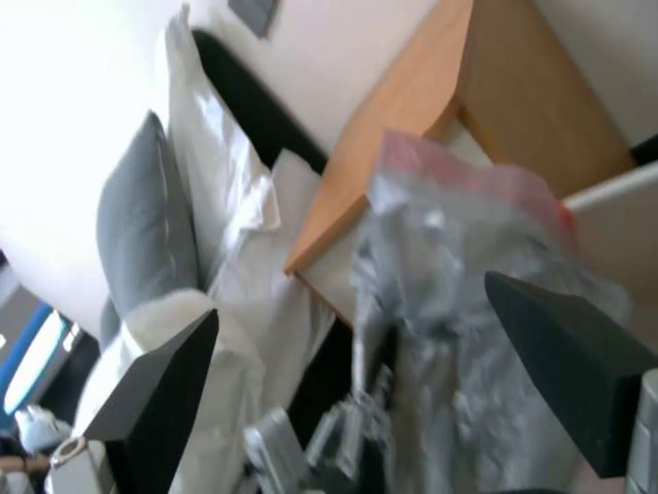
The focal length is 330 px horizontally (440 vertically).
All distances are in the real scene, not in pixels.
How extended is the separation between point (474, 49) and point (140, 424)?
0.386 m

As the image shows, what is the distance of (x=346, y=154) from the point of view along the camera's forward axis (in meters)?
0.615

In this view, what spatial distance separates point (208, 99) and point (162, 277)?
0.310 m

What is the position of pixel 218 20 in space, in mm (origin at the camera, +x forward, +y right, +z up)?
(742, -252, 382)

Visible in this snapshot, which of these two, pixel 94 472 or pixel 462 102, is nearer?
pixel 94 472

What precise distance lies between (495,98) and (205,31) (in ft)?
2.225

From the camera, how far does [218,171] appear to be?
736 millimetres

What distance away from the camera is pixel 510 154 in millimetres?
333

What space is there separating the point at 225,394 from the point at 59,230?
1.898 meters

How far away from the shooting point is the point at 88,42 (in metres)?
0.922

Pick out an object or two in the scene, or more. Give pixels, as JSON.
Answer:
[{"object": "bag", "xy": [439, 289]}]

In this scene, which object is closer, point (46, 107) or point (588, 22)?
point (588, 22)

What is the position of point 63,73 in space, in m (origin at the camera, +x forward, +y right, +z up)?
(1.036, -0.843, 0.413)

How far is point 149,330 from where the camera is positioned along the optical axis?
440 millimetres

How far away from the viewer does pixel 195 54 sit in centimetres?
73.8

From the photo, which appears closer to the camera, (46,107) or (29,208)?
(46,107)

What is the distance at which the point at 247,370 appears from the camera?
0.529 m

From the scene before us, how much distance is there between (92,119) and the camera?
111.4 cm
